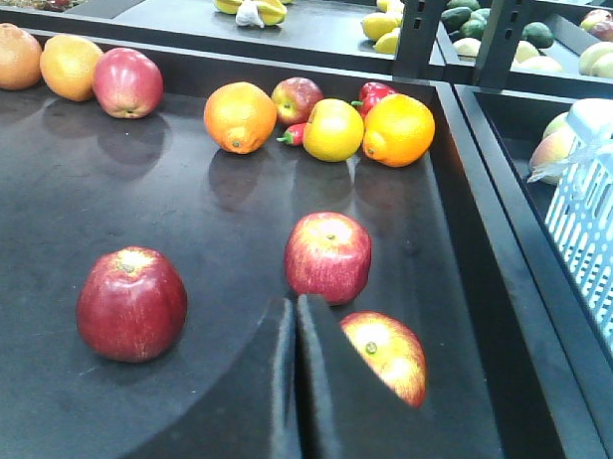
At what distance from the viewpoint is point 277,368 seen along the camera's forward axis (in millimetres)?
85

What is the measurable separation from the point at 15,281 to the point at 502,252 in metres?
0.423

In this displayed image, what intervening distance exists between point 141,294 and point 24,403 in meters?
0.110

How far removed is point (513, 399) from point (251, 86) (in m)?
0.473

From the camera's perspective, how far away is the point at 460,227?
52.8 centimetres

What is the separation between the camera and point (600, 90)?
33.05 inches

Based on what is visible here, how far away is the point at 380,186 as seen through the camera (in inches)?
25.05

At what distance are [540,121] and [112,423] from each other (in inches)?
28.54

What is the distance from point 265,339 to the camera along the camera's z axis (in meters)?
0.095

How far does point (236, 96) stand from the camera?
624 millimetres

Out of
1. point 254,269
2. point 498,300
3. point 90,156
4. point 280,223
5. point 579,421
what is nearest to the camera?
point 579,421

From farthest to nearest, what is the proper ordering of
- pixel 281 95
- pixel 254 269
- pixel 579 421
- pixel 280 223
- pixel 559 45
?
1. pixel 559 45
2. pixel 281 95
3. pixel 280 223
4. pixel 254 269
5. pixel 579 421

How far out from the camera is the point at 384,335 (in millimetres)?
326

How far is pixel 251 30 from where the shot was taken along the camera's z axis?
1157mm

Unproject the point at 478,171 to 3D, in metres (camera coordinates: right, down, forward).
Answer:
(0.189, -0.065, 0.549)

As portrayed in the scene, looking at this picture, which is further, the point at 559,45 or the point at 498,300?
the point at 559,45

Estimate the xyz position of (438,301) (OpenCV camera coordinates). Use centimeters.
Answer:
(12.3, 6.8, 47.2)

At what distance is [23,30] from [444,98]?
25.64 inches

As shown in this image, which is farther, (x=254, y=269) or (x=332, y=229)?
(x=254, y=269)

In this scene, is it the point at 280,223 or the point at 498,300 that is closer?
the point at 498,300

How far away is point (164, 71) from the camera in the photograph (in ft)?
2.584

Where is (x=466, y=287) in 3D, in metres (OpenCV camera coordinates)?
(0.152, 0.055, 0.480)

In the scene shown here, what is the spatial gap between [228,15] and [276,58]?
482 mm
